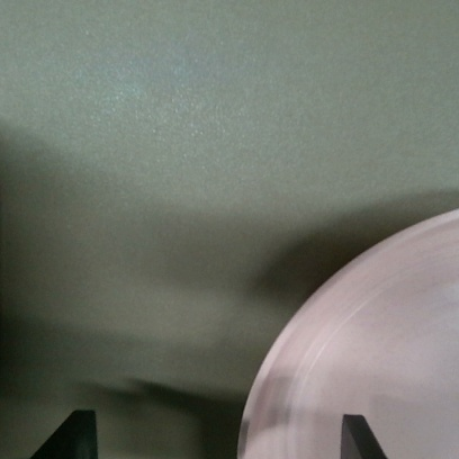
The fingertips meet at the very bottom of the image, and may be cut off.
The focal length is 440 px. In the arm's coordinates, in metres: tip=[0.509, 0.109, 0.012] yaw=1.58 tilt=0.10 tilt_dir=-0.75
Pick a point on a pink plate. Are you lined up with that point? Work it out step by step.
Pink plate: pixel (457, 334)
Going straight down, the gripper lands at: (225, 414)
Offset right in the picture ~ 0.091 m
Offset up in the picture ~ 0.037 m
Picture right, in the arm's axes = (cos(yaw), sin(yaw)) = (cos(1.58), sin(1.58)) = (-0.009, 1.000)
Picture up, in the arm's axes = (-sin(yaw), cos(yaw)) = (-1.000, -0.009)
Move = offset right * picture right + offset up * picture up = 0.091 * (-0.009, 1.000) + 0.037 * (-1.000, -0.009) = (-0.038, 0.091) m
Goal = tip + move = (0.509, 0.109) + (-0.038, 0.091) = (0.471, 0.200) m
Distance to move = sqrt((-0.038)**2 + 0.091**2) = 0.099 m
Lined up (within 0.02 m)? 0.099 >= 0.02, so no
